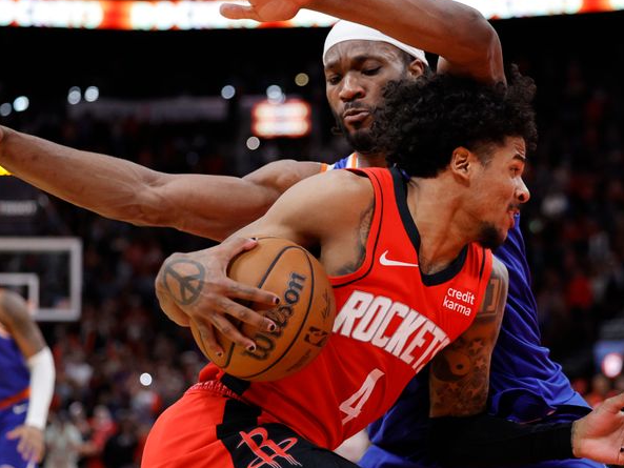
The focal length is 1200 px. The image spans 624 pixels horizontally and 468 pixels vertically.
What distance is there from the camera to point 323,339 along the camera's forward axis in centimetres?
298

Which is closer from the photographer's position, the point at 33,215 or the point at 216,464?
the point at 216,464

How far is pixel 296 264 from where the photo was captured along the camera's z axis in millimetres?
2925

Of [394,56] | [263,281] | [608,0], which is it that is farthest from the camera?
[608,0]

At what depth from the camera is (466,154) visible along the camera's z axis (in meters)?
3.34

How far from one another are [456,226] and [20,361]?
16.3ft

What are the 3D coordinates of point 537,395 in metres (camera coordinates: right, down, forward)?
(0.73, 0.53, 3.92)

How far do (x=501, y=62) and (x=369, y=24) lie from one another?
2.11 ft

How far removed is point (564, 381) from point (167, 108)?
1942cm

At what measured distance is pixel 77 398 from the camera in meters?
14.6

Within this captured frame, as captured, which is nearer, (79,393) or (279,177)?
(279,177)

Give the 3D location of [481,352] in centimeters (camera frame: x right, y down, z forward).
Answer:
(51, 36, 364)

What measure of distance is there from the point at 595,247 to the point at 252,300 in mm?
15705

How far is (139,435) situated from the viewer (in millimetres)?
13505

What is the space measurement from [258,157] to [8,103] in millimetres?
4755

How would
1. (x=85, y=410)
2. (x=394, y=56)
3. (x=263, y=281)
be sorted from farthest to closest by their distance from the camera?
1. (x=85, y=410)
2. (x=394, y=56)
3. (x=263, y=281)

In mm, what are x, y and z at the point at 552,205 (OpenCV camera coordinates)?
(3774, -446, 18823)

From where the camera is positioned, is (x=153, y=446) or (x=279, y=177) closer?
(x=153, y=446)

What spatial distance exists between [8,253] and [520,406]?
39.6 ft

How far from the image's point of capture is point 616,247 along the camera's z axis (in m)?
17.9

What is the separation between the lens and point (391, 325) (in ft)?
10.4

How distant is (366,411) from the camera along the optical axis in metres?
3.30

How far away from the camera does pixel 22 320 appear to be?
752 cm
